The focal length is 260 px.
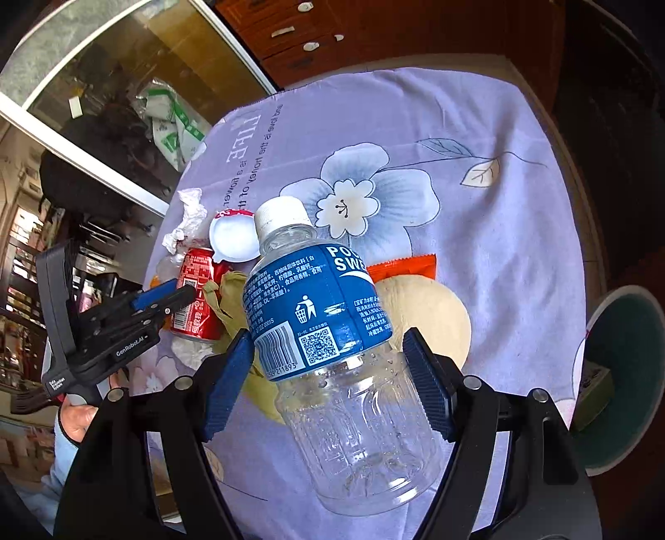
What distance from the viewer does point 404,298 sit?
166 millimetres

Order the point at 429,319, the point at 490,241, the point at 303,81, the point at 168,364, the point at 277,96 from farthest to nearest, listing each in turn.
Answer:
the point at 303,81
the point at 277,96
the point at 168,364
the point at 490,241
the point at 429,319

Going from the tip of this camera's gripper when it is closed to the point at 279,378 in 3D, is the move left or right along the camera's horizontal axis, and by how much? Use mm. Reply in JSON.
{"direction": "left", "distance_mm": 20}

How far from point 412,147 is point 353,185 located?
7.9cm

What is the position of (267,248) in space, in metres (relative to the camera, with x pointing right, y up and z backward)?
(-0.032, 0.010, -0.130)

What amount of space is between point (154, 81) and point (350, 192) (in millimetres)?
1046

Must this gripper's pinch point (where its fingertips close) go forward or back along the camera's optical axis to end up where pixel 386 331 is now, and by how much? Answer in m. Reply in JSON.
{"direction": "back", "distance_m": 0.028}

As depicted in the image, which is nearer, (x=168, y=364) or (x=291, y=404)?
(x=291, y=404)

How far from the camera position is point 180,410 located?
59 millimetres

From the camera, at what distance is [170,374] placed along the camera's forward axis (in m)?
0.284

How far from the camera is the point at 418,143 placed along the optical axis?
0.244 metres

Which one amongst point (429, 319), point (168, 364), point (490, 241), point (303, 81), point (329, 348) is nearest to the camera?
point (329, 348)

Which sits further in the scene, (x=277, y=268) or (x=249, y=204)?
(x=249, y=204)

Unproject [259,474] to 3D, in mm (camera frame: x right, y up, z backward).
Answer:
(-73, -218, -197)

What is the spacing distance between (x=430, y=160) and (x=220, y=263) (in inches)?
9.54

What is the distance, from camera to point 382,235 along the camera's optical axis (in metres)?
0.228

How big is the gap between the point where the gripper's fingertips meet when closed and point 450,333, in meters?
0.086

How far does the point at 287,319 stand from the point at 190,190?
323mm

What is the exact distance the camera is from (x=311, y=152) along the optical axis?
0.299m

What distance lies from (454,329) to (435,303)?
0.95 inches

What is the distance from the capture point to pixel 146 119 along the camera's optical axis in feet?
2.820

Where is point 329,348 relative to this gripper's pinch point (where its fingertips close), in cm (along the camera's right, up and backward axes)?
(-0.1, 0.7, 3.9)

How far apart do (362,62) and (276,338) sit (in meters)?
1.381

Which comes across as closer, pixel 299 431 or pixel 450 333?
pixel 299 431

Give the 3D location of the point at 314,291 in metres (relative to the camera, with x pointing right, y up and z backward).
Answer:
(-0.005, -0.009, -0.098)

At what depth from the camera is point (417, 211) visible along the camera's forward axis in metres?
0.221

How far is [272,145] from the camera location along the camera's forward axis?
33.8cm
